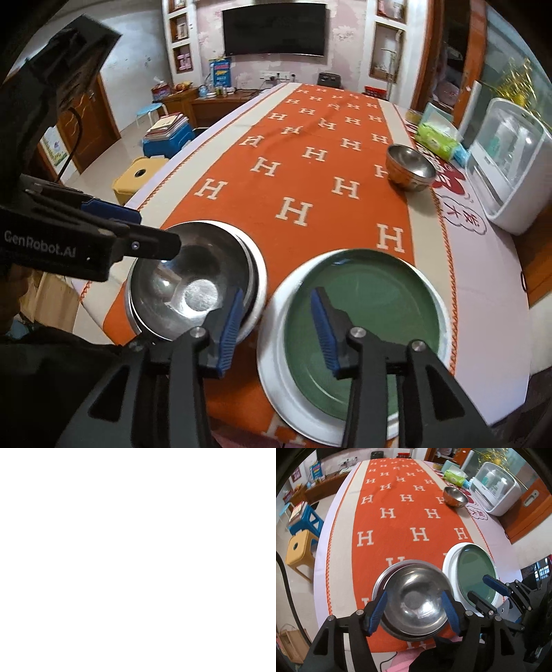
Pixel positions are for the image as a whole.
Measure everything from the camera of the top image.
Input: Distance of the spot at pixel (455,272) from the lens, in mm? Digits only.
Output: 241
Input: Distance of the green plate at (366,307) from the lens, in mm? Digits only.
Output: 195
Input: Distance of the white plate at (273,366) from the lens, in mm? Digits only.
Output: 170
